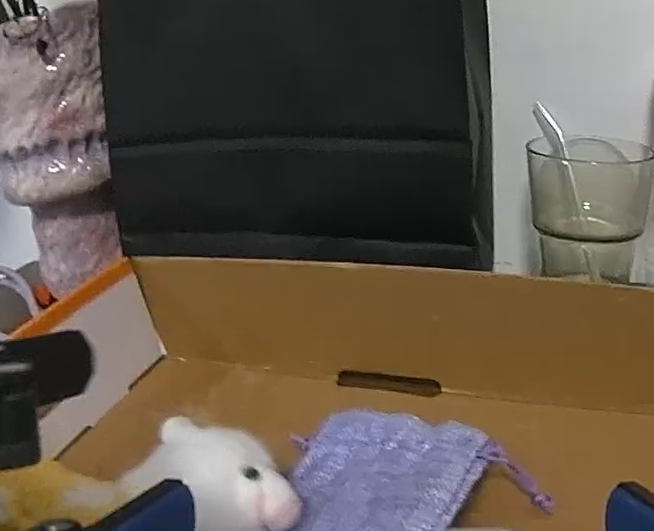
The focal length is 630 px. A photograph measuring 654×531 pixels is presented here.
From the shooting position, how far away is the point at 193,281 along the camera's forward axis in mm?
374

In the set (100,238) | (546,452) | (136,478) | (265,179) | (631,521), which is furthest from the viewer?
(100,238)

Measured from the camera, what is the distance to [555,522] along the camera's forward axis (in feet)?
0.787

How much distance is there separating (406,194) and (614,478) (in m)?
0.197

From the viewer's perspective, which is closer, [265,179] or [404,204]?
[404,204]

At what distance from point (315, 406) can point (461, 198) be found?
142mm

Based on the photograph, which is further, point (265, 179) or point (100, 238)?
point (100, 238)

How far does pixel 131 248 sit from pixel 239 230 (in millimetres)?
91

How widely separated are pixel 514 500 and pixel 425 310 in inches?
4.32

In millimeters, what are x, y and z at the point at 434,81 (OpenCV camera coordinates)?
(57, -102, 332)

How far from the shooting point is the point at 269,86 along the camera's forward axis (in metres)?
0.381

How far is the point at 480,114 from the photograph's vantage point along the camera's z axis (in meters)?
0.357

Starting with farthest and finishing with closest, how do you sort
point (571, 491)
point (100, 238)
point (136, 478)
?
point (100, 238) → point (571, 491) → point (136, 478)

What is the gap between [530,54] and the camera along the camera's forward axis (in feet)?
1.375

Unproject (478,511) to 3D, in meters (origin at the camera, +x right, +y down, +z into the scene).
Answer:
(0.065, 0.106, 0.253)

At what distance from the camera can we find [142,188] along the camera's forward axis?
43.5 centimetres

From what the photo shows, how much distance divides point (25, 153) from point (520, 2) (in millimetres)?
385

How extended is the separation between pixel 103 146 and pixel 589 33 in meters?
0.372

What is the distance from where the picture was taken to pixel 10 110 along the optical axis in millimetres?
442

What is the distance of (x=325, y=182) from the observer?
38.8cm

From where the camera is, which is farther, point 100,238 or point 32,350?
point 100,238

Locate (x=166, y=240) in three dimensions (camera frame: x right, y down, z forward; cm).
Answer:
(-11.5, -1.9, 44.4)

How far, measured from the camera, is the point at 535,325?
0.302 metres
